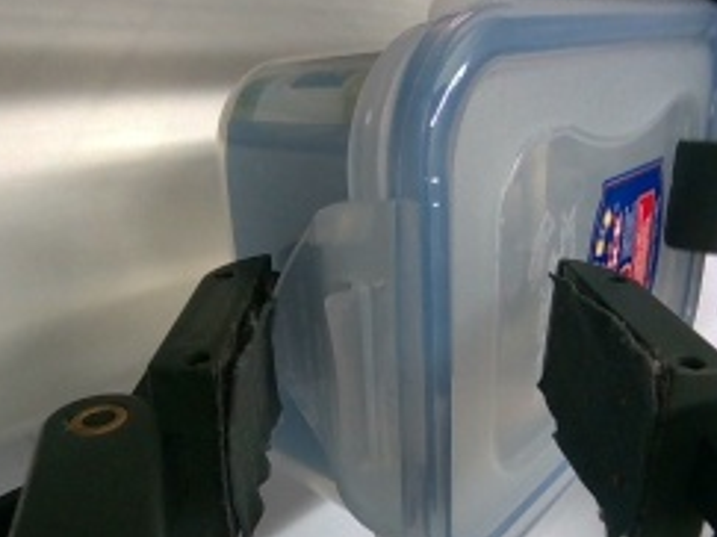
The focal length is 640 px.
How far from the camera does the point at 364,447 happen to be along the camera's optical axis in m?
0.093

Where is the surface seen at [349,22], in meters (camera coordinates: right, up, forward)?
(-0.004, 0.104, 0.273)

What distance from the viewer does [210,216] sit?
17.7 centimetres

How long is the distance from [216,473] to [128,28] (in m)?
0.164

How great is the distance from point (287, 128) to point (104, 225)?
7.7 centimetres

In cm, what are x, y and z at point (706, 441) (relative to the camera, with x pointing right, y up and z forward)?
(4.0, -2.0, 7.3)

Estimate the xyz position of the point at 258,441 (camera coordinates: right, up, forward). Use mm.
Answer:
(-14, -24, 87)

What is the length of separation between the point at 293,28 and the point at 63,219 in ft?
0.435

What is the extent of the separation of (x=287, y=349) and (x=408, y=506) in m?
0.030

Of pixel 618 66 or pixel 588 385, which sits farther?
pixel 618 66

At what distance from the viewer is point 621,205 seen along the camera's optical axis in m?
0.131

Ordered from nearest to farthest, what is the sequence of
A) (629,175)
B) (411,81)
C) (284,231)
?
1. (411,81)
2. (284,231)
3. (629,175)

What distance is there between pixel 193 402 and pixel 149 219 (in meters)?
0.103

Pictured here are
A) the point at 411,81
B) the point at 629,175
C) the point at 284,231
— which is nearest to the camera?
the point at 411,81

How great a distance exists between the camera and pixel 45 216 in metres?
0.149

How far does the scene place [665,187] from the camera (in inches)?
5.93

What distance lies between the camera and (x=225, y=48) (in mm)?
218

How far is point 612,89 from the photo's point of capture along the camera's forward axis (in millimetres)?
116

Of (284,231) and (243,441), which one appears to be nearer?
(243,441)

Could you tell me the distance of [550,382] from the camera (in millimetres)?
102

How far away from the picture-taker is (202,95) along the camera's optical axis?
0.653 feet

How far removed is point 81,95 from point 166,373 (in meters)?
0.128
